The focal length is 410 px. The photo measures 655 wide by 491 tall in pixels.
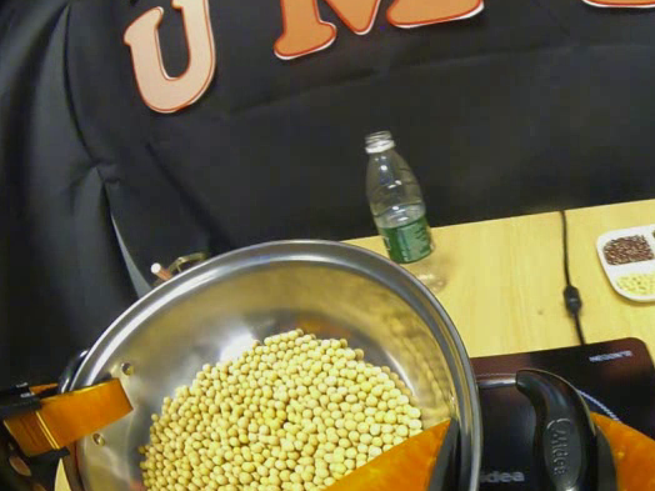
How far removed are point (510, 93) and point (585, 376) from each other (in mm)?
519

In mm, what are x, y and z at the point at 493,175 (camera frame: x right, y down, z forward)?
(286, -143, 649)

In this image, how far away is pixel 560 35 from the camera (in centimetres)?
47.0

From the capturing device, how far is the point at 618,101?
484mm

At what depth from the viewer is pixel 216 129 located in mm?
820

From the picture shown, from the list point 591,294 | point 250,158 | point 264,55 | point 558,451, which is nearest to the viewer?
point 558,451

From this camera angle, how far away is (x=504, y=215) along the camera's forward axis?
0.681 meters

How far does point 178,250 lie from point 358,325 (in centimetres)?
96.5

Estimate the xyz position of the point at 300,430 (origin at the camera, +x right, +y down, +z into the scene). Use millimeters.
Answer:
(-31, 138, 248)

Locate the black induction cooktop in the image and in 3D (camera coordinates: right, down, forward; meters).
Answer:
[629,387], at (0.217, 0.131, 0.222)

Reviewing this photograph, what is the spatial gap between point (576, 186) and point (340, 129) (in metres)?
0.449

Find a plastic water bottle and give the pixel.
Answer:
(395, 205)

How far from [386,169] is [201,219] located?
2.218ft

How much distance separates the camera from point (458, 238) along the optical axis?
23.82 inches

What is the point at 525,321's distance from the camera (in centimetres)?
38.6

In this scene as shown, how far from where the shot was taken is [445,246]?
596mm

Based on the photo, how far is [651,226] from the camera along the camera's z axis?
1.342ft

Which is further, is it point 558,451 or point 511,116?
point 511,116
